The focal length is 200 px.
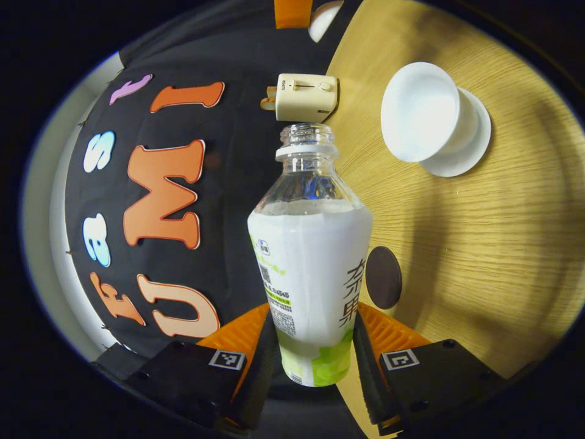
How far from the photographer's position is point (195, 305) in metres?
0.52

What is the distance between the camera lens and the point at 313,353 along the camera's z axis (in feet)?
0.29

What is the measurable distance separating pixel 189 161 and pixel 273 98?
334 millimetres

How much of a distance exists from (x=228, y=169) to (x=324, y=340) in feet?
1.93

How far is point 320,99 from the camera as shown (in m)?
0.39

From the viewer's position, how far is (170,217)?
0.52 meters

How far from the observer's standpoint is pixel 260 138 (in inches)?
20.80

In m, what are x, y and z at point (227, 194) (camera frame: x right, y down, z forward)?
(-0.200, -0.086, 0.571)

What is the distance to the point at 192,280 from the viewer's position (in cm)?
52.5

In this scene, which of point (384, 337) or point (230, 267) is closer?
point (384, 337)

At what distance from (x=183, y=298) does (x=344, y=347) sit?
603 mm

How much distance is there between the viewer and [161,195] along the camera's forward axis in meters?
0.52

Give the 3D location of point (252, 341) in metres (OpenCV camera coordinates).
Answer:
(-0.024, 0.074, 0.084)

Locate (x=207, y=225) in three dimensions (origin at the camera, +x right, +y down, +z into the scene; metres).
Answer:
(-0.259, 0.018, 0.552)

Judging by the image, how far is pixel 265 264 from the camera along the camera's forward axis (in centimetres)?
8.5

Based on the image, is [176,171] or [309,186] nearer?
[309,186]

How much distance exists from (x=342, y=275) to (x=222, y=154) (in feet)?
1.93

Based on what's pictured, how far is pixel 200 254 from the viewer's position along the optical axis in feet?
1.77

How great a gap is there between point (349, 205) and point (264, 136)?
1.753 ft

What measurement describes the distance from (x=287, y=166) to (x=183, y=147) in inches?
24.14

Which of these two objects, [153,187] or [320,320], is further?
[153,187]
